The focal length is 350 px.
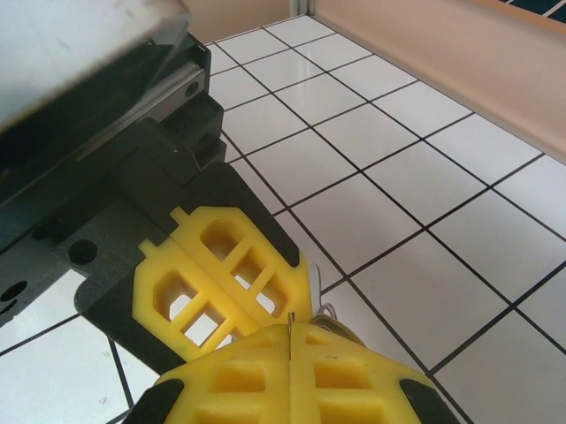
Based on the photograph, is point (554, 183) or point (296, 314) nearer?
point (296, 314)

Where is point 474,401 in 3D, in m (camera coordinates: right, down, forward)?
(0.139, 0.135, 0.250)

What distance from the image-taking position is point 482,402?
0.250 meters

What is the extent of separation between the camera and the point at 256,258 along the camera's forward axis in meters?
0.102

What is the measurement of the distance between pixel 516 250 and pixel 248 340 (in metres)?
0.338

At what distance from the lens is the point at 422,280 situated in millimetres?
313

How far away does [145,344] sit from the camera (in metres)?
0.084

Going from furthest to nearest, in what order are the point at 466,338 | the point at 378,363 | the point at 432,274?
the point at 432,274
the point at 466,338
the point at 378,363

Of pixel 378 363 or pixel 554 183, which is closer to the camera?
pixel 378 363

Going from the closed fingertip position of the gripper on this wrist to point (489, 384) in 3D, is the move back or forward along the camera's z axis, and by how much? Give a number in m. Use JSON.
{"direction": "forward", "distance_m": 0.164}

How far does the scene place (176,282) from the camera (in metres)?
0.092

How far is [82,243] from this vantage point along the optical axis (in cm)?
8.3

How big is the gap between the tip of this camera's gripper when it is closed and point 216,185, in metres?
0.047

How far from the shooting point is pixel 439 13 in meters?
0.494

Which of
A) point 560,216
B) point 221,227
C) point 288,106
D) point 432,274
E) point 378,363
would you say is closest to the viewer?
point 378,363

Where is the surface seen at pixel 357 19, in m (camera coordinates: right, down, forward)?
(0.137, -0.357, 0.631)

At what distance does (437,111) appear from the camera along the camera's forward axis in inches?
18.42

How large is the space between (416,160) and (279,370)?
0.391 metres

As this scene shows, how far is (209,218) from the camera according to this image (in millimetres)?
94

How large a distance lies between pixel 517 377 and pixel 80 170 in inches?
12.39

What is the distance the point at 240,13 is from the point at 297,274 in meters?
0.696

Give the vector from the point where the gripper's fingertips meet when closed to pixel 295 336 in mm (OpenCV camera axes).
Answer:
(1, -7, -12)

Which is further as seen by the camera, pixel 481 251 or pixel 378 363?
pixel 481 251

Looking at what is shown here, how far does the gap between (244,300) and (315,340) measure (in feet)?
0.080

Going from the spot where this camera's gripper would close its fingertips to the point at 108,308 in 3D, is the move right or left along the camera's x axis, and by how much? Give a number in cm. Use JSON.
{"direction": "left", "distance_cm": 4.3}

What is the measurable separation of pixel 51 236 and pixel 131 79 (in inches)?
1.68

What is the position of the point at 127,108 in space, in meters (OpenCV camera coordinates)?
(-0.040, -0.028, 0.089)
